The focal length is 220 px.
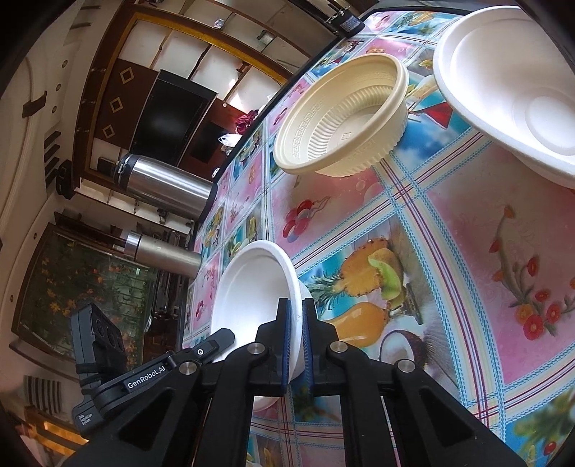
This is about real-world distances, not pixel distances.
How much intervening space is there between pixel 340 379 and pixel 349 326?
72mm

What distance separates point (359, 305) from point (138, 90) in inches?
105.24

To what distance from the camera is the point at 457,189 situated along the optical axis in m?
0.102

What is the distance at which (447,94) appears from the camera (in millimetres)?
66

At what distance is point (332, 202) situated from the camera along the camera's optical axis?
18.6 cm

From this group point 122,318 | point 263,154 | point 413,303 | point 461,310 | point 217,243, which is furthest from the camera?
point 122,318

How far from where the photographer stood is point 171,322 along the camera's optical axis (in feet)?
5.576

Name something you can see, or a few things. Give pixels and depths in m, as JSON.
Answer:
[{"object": "cream bowl", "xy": [341, 119], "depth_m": 0.210}]

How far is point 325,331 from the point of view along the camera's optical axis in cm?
9.3

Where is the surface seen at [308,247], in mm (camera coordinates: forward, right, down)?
(193, 13, 0)

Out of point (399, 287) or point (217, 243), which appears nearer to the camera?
point (399, 287)

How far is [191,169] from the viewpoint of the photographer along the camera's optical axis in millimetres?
2420

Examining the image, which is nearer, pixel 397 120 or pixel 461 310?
pixel 461 310

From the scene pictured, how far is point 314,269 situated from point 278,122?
0.331 metres

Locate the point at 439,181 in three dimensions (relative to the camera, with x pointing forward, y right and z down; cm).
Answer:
(11.2, 9.2, -4.1)

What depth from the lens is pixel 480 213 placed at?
3.44 inches

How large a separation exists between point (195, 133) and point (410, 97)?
249.6 cm

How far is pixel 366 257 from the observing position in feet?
0.469
